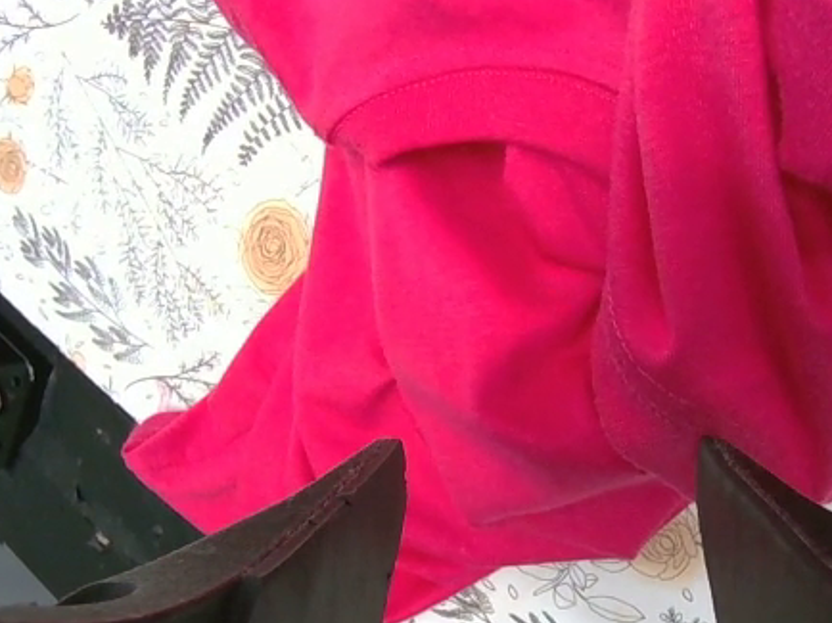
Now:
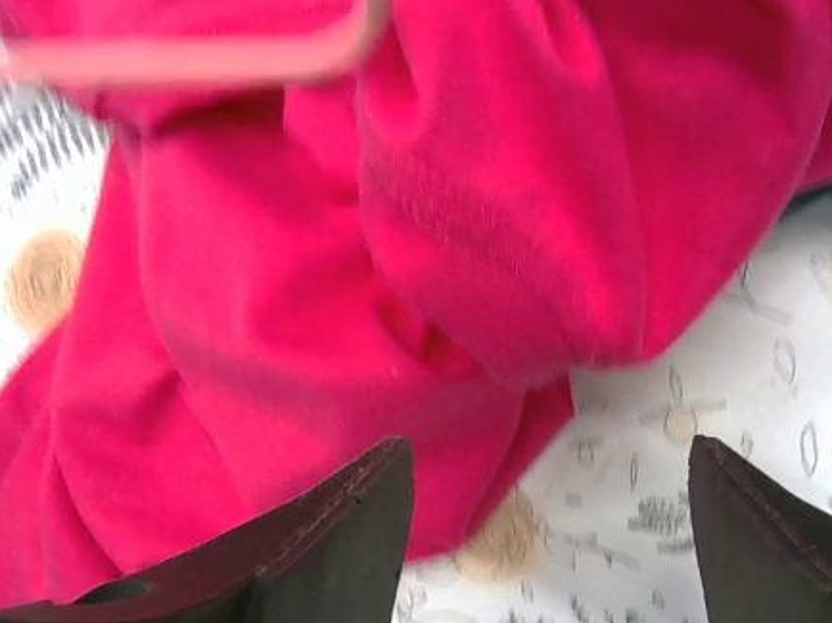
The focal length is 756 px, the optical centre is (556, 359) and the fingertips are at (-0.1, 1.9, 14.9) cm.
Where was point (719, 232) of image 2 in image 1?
out of view
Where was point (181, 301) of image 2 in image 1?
[412, 353]
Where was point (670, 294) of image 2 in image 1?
out of view
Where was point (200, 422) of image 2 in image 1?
[416, 424]
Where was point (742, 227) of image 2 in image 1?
out of view
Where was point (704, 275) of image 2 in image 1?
out of view
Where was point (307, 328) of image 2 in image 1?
[525, 403]
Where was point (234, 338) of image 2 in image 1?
[459, 397]
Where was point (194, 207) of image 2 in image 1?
[422, 261]
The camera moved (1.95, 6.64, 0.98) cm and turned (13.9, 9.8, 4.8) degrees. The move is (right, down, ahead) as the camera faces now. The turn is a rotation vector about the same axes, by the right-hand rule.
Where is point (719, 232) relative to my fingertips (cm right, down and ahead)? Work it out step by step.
Match in image 1: out of view, so can't triangulate
Estimated depth: about 13.7 cm
Right of the camera = (x - centre x) * depth / focal length = (719 - 556) * 13.7 / 756 = 3.0 cm
Down from the camera = (y - centre y) * depth / focal length = (232 - 359) * 13.7 / 756 = -2.3 cm
Offset = (right, down, depth) - fingertips = (3.0, -2.3, 13.7) - (-0.1, 1.9, 14.9) = (3.1, -4.2, -1.2) cm
Is that point where the fingertips would close? no
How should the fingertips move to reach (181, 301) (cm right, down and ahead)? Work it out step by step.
Match in image 1: (412, 353)
Lens distortion: small
Without the rotation = (412, 353) rotated by (-13.9, -9.8, -4.8) degrees = (273, 564)
Disparity in y = 564 - 301 = 263 px
Pixels from centre = 564 - 359 = 205 px
Depth = (focal length * move down - pixels from centre * move ahead) / disparity = (756 * 6.64 - 205 * 0.98) / 263 = (5019.84 - 200.9) / 263 = 4818.94 / 263 = 18.3 cm
Right of the camera = (x - centre x) * depth / focal length = (181 - 556) * 18.3 / 756 = -9.1 cm
Down from the camera = (y - centre y) * depth / focal length = (301 - 359) * 18.3 / 756 = -1.4 cm
Offset = (right, down, depth) - fingertips = (-9.1, -1.4, 18.3) - (-0.1, 1.9, 14.9) = (-9.0, -3.3, 3.4) cm
Is that point where the fingertips would close? no
